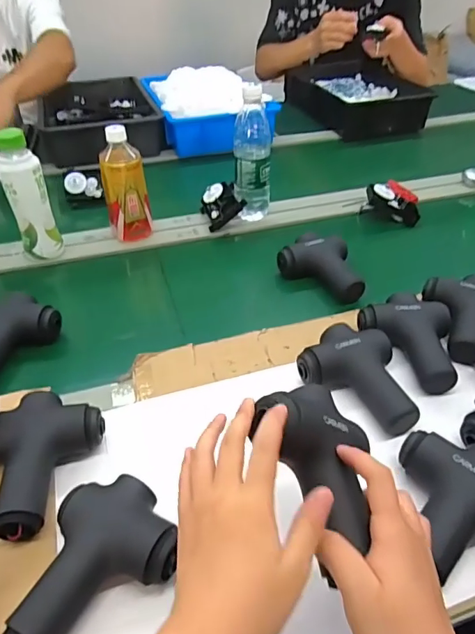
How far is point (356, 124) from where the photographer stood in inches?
45.76

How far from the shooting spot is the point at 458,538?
386mm

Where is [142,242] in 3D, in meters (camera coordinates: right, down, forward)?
(-0.169, -0.133, 0.821)

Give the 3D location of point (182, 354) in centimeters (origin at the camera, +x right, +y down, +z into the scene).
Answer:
(-7.1, 4.8, 60.2)

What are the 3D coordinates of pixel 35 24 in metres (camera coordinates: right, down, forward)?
(-0.473, -0.684, 1.083)

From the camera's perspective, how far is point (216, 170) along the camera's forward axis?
1134 millimetres

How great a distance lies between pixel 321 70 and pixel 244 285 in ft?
2.910

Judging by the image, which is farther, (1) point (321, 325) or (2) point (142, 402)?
(1) point (321, 325)

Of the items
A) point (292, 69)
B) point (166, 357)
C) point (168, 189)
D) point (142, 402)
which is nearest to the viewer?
point (142, 402)

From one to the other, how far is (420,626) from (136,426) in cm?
34.1

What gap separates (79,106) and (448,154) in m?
0.979

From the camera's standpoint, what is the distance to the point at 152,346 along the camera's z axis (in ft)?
3.082

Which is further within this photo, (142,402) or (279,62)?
(279,62)

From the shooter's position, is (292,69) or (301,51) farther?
(292,69)

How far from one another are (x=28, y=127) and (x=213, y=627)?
1.207m

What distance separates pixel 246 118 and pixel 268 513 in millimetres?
659

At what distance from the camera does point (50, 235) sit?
753 millimetres

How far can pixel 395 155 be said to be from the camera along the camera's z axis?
53.58 inches

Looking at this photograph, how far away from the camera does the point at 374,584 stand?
0.885 feet

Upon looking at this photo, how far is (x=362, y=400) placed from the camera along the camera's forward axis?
51.6 cm

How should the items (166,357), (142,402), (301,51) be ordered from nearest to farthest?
(142,402) < (166,357) < (301,51)

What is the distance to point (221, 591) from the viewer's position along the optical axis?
26.1 cm

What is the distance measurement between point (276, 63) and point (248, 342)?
3.683ft
